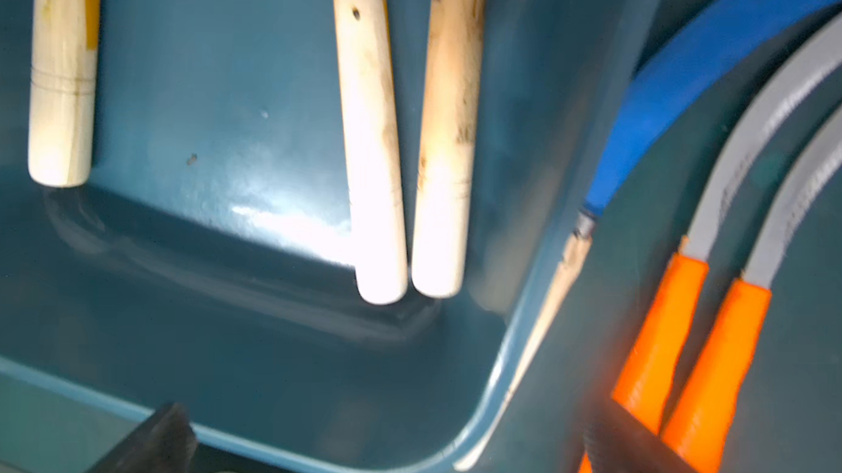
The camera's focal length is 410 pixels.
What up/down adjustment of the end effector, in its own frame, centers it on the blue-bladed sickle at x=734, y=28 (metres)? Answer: It's 0.072 m up in the gripper's frame.
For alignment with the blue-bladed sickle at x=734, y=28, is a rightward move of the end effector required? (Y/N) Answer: Y
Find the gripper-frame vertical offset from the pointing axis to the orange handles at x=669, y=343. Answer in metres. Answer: Move the gripper 0.048 m down.
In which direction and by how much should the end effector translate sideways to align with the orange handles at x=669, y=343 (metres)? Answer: Best guess: 0.130 m right.
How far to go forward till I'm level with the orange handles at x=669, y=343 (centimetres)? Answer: 7.5 cm from the fingertips.
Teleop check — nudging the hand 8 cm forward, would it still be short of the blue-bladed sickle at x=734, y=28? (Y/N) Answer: Y
